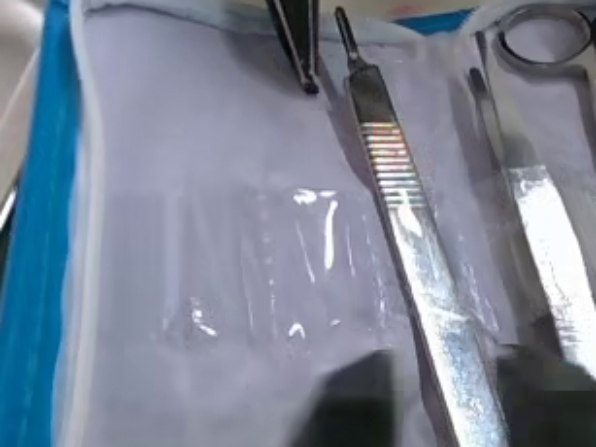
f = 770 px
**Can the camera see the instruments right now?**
Yes.

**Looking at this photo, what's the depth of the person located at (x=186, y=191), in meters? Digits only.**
Not visible.

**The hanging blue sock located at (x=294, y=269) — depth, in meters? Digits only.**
No hanging blue sock in this image.

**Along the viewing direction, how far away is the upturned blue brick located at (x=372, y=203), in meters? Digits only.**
No upturned blue brick in view.

